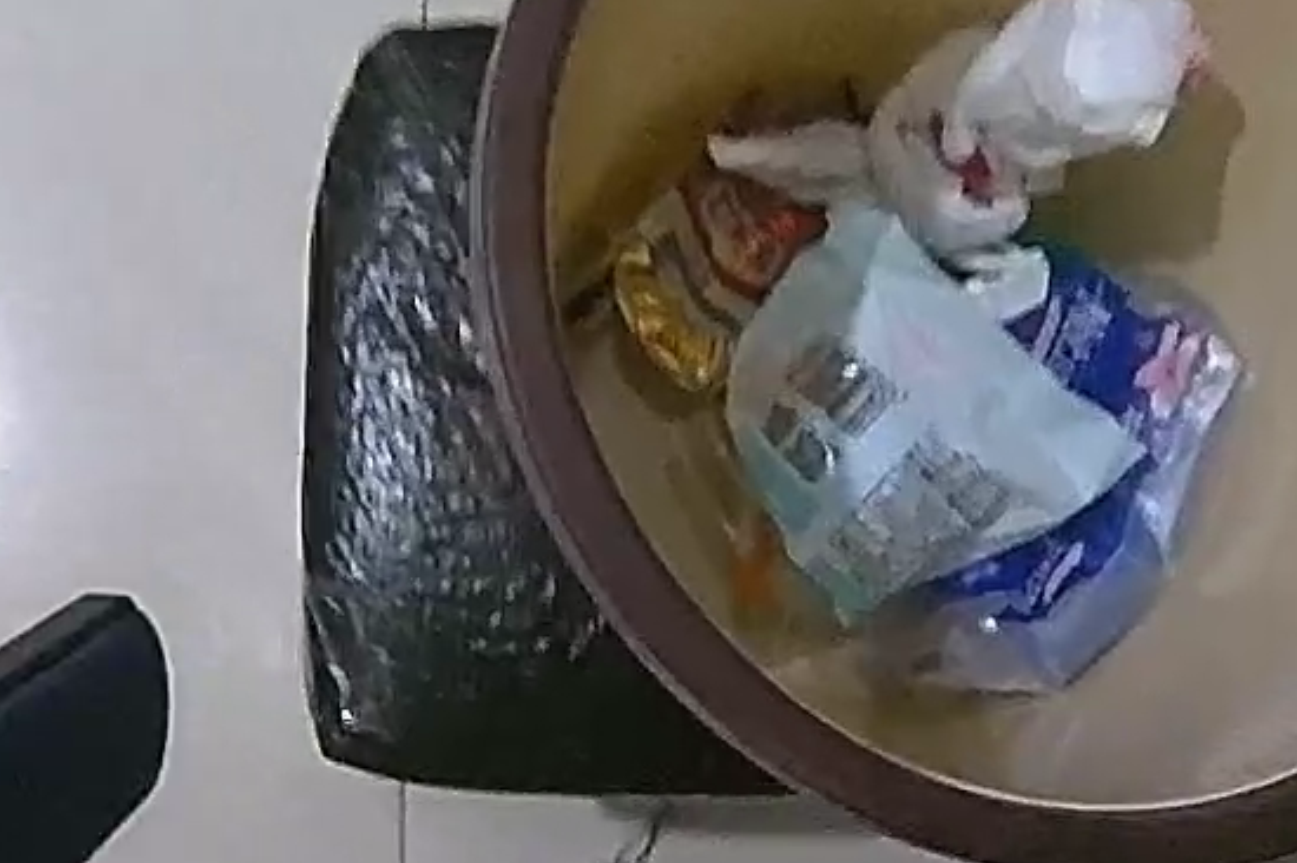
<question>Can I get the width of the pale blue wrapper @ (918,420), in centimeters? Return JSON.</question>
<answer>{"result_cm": 9.5}</answer>
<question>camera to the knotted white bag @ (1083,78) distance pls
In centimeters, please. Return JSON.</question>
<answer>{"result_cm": 44.3}</answer>
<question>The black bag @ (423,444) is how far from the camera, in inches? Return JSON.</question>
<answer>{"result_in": 22.4}</answer>
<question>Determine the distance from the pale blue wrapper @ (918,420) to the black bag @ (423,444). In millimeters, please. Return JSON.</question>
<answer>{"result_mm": 186}</answer>
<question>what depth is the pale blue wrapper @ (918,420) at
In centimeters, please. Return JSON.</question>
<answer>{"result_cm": 46.1}</answer>
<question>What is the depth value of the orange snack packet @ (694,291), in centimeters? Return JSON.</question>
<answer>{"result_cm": 50.6}</answer>
